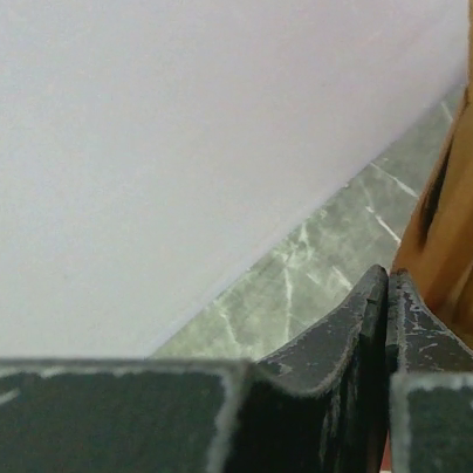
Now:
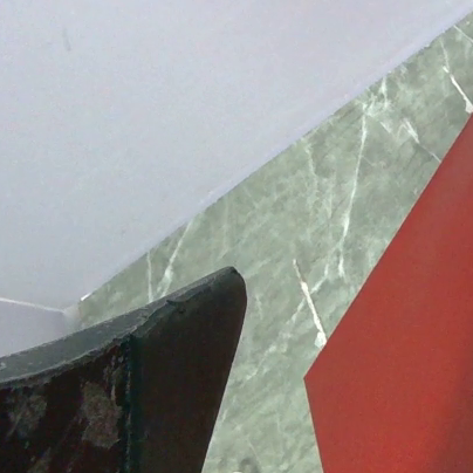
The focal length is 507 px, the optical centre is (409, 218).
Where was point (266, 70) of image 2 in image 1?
[170, 237]
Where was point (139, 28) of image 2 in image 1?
[7, 217]
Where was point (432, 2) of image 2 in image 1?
[348, 144]
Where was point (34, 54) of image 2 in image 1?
out of view
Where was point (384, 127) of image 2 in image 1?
[311, 278]
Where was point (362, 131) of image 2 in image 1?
[286, 286]
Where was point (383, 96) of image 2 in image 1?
[305, 244]
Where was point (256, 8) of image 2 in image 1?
[158, 175]
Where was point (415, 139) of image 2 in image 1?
[348, 289]
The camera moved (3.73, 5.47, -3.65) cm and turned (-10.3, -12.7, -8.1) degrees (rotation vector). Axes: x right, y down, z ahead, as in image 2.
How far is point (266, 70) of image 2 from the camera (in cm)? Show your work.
Same point in image 1: (170, 237)
Lens distortion: small
Corrected for the turn = (170, 237) rotated by (10.3, 12.7, 8.1) degrees = (300, 123)
Parallax in y = 123 - 70 = 53 px
Pixels from centre = 123 - 218 = -95 px
Depth = (focal length * move down - pixels from centre * move ahead) / parallax = (507 * 5.47 - (-95) * (-3.65)) / 53 = (2773.29 - 346.75) / 53 = 2426.54 / 53 = 45.8 cm
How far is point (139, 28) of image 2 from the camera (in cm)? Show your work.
Same point in image 1: (7, 217)
Lens distortion: too large to triangulate
Depth ≈ 37.7 cm
